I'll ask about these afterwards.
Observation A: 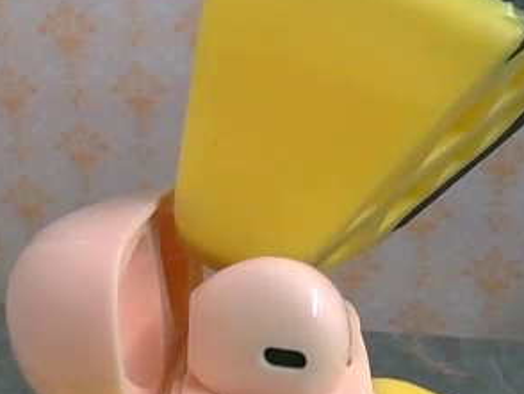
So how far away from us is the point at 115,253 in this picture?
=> roughly 0.064 m
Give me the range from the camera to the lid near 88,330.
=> roughly 0.061 m
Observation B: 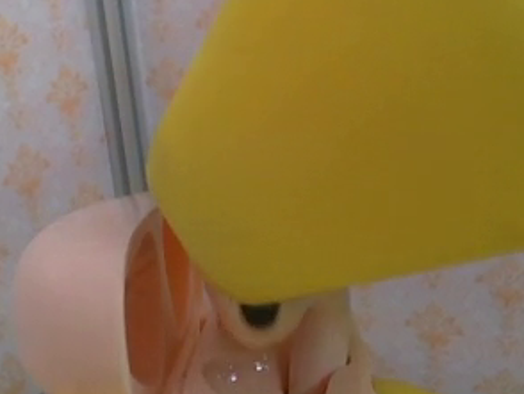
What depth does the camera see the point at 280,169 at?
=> roughly 0.049 m
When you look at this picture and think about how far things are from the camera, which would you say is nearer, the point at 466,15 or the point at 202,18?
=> the point at 466,15
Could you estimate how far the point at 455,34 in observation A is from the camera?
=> roughly 0.065 m
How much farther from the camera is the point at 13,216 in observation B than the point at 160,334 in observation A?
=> 0.593 m
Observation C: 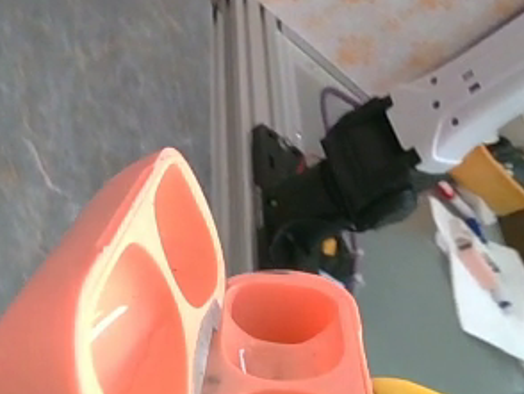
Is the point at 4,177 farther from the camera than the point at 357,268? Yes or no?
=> no
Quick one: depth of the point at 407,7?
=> roughly 0.830 m
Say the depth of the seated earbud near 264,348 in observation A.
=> roughly 0.063 m
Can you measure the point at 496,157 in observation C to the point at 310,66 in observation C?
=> roughly 0.310 m
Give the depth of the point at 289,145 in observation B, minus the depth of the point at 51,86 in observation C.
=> -0.424 m
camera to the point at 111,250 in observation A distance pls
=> roughly 0.064 m
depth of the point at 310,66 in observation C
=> roughly 0.830 m
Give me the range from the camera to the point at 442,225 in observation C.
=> roughly 0.895 m
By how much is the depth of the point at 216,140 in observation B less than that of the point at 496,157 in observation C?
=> 0.907 m
